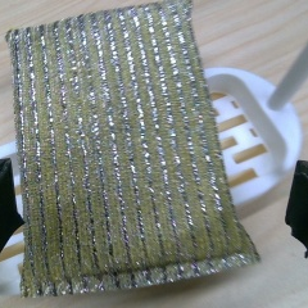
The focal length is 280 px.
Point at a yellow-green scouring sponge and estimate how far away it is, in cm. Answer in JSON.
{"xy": [123, 148], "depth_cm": 11.5}
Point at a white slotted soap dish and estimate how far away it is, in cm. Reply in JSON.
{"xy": [264, 138], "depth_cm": 13.1}
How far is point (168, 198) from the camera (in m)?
0.107
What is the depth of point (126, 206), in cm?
10.8
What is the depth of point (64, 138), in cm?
11.8
